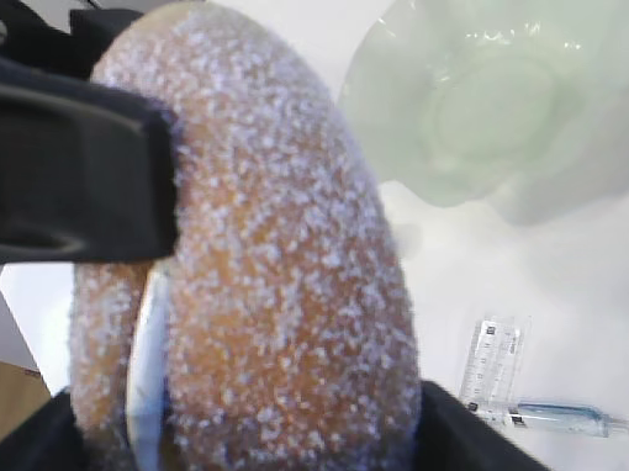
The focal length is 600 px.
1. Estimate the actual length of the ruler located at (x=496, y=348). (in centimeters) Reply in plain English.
In the real world, the longest dimension of the ruler located at (x=496, y=348) is about 5.6 centimeters.
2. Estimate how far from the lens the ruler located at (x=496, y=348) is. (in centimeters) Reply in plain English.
The ruler located at (x=496, y=348) sits 40.3 centimeters from the camera.
